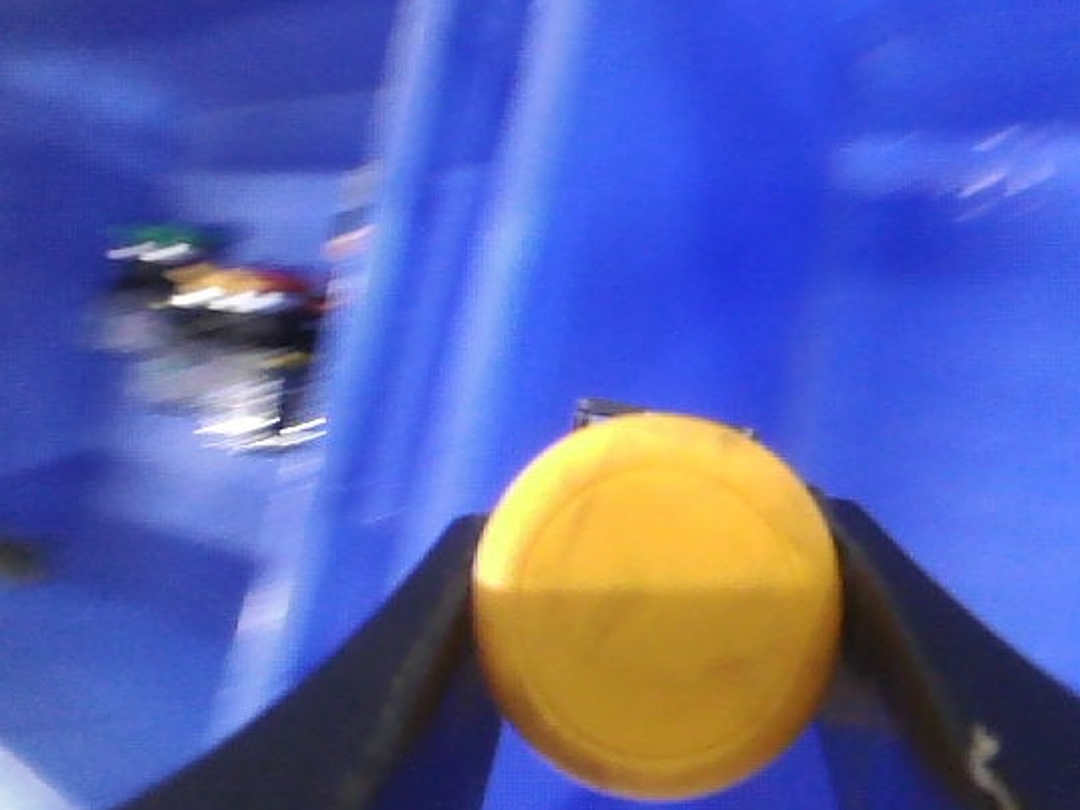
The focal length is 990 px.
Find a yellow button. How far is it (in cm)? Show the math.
Pixel: (657, 571)
Endpoints: (474, 606), (839, 606)
Span in the image = 839 - 474 = 365 px
Real span ~ 3.6 cm
Depth = focal length * real span / span in the image = 990 * 3.6 / 365 = 9.8 cm
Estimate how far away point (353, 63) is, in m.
0.51
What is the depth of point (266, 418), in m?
0.49
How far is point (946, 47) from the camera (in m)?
0.37
